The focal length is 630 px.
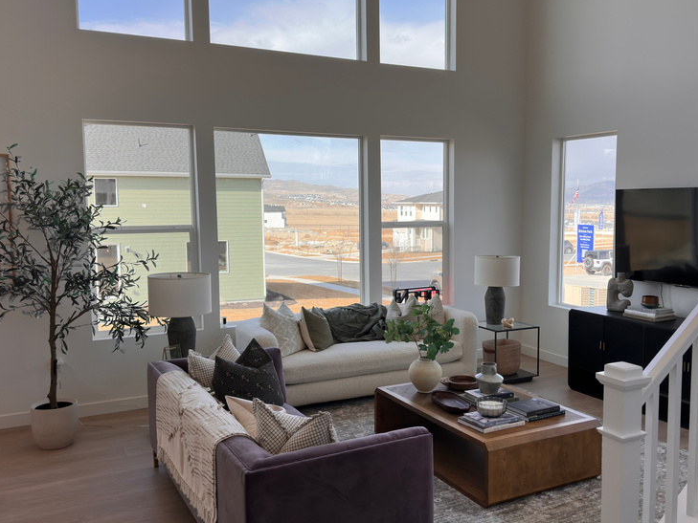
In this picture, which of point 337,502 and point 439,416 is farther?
point 439,416

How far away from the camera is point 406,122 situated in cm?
611

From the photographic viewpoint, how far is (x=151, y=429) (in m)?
4.07

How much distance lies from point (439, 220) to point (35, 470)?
4.10 m

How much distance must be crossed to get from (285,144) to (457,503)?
356 cm

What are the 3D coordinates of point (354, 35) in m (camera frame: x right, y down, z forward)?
(0.06, -2.11, 5.95)

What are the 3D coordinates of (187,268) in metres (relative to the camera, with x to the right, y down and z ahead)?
(-1.35, 0.06, 5.45)

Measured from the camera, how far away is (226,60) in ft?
17.7

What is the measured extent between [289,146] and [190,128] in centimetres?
89

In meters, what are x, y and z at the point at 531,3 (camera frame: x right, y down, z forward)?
(1.90, -2.68, 6.46)

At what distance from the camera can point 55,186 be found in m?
4.97

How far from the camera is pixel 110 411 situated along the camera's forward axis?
5.18 m

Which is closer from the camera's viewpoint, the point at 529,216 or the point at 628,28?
the point at 628,28

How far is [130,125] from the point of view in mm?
5227

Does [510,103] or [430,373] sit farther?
[510,103]

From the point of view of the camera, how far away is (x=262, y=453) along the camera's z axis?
7.99 feet

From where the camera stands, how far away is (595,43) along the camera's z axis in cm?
571

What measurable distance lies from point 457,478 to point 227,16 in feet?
13.6

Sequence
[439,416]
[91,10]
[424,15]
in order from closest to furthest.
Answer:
[439,416]
[91,10]
[424,15]

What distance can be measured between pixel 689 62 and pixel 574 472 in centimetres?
338

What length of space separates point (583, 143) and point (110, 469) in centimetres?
489

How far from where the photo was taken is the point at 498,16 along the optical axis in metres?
6.40

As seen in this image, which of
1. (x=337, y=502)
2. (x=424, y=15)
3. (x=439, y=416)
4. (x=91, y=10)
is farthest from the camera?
(x=424, y=15)
